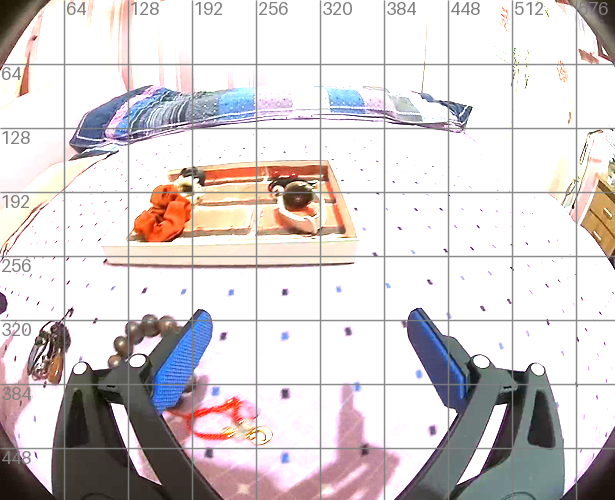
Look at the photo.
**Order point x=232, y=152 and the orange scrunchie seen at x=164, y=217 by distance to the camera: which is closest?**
the orange scrunchie seen at x=164, y=217

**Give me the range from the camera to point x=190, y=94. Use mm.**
approximately 1135 millimeters

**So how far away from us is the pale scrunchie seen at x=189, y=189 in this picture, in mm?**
approximately 361 millimeters

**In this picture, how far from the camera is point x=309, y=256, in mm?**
approximately 249 millimeters

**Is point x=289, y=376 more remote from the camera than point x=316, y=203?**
no

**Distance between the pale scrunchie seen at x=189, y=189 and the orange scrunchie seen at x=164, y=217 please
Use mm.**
approximately 97 millimeters

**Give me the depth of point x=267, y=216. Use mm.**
approximately 330 millimeters

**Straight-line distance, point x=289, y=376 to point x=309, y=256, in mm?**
approximately 126 millimeters

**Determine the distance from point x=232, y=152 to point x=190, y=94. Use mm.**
approximately 1061 millimeters

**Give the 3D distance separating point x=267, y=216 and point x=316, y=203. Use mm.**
approximately 77 millimeters

